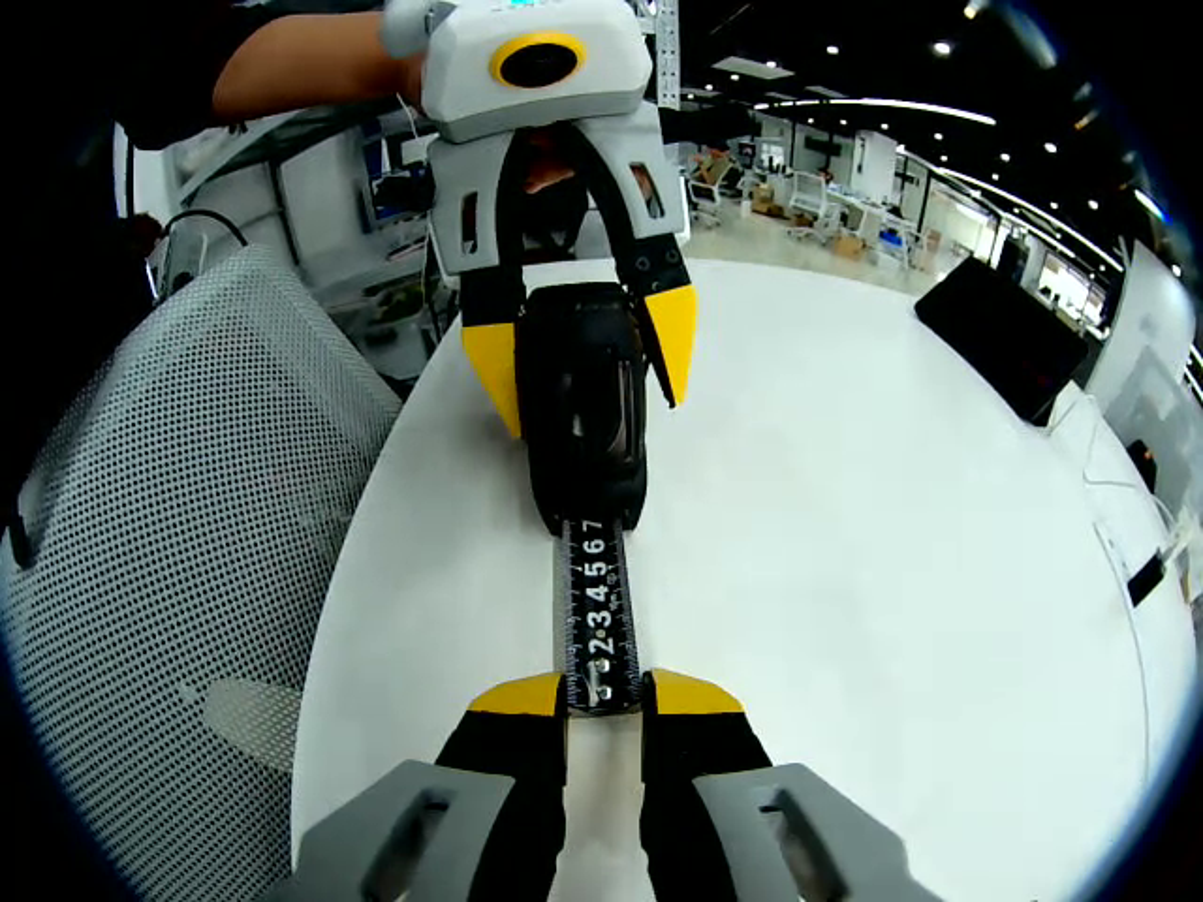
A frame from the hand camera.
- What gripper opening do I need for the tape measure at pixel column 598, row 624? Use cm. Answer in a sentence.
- To fit around the tape measure at pixel column 598, row 624, the fingers should spread 2.3 centimetres.
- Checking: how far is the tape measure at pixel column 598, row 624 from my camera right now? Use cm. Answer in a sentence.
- The camera is separated from the tape measure at pixel column 598, row 624 by 12.9 centimetres.
